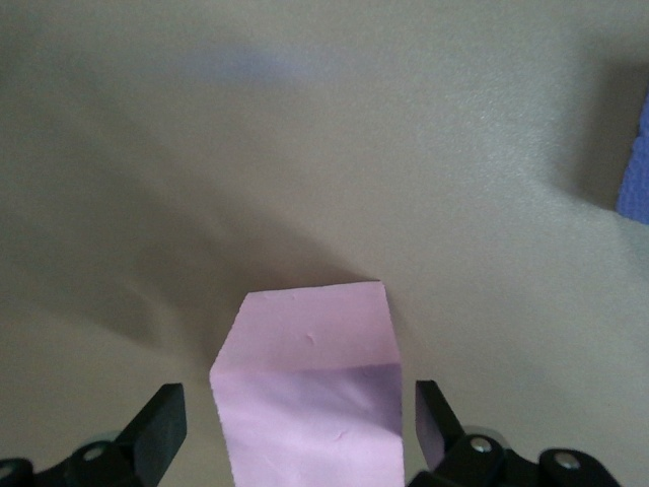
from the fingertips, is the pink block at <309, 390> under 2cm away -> No
